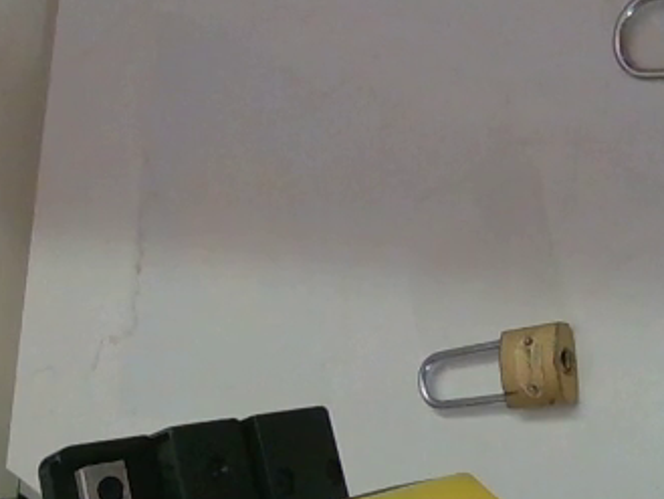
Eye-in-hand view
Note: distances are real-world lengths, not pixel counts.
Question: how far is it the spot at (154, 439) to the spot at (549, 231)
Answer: 18 cm.

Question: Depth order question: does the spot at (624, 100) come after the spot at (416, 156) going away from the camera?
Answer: Nope.

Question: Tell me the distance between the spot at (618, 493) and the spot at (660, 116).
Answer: 13 cm.

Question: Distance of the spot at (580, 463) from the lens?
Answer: 28 cm.

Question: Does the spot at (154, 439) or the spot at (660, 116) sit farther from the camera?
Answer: The spot at (660, 116).

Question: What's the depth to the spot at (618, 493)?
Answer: 26 cm.

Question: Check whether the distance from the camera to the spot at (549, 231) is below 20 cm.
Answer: Nope.

